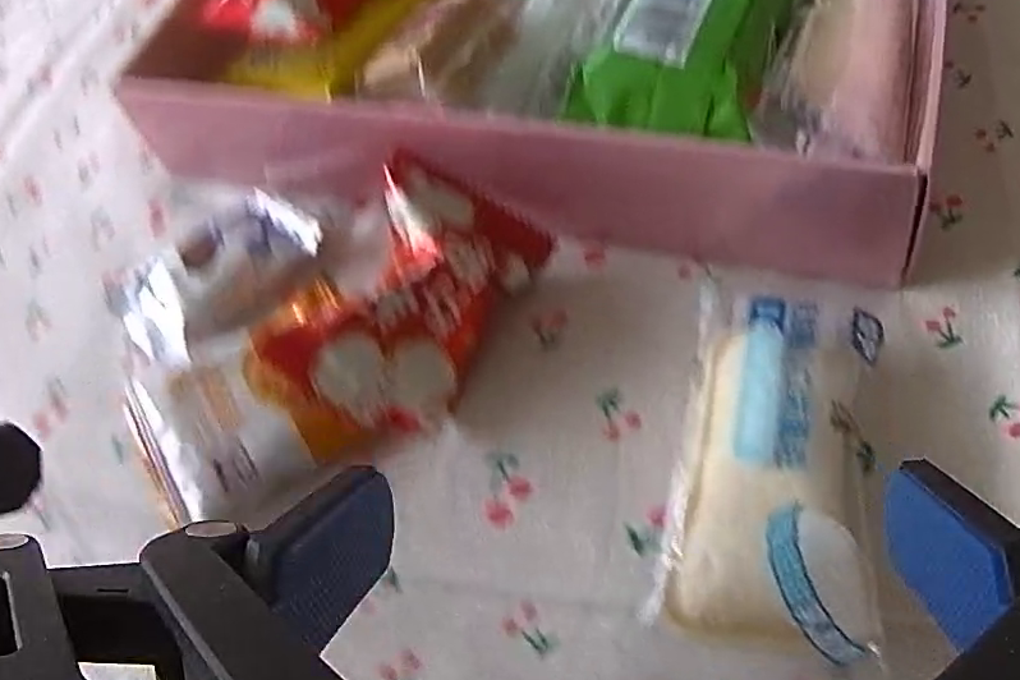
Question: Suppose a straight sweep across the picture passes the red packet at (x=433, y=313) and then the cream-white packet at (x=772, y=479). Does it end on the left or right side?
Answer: Right.

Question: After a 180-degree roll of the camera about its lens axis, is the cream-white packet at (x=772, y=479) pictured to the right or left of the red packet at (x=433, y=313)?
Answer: Left.

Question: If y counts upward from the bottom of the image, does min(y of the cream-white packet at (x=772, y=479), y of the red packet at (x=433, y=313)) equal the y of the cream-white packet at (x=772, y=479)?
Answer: Yes.

